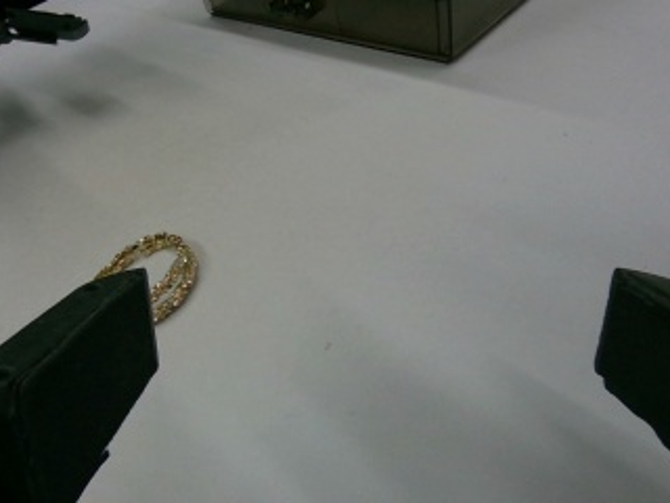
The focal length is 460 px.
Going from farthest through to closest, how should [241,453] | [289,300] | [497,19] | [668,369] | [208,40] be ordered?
[208,40] → [497,19] → [289,300] → [241,453] → [668,369]

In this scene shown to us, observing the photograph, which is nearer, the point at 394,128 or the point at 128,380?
the point at 128,380

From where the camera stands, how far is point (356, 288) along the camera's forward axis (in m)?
0.158

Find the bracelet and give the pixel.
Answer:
(155, 271)

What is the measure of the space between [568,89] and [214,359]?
18.9cm

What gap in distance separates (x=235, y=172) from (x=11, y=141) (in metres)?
0.191

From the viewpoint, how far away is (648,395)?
7.8 centimetres

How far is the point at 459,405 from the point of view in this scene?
124 mm

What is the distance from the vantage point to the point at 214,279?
176 mm

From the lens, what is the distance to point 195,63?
31.2 cm

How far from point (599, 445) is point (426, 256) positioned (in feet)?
0.245

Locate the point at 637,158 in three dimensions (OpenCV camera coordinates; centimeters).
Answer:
(11.2, -3.5, 16.8)

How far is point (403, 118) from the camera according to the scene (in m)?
0.217

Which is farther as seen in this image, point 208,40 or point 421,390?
point 208,40

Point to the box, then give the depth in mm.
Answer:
(382,22), 250 mm

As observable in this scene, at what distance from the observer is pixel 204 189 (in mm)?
215

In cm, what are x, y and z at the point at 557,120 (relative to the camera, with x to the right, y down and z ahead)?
(9.4, -5.5, 19.2)

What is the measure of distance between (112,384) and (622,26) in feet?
0.891

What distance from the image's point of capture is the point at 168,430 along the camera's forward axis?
13.9cm
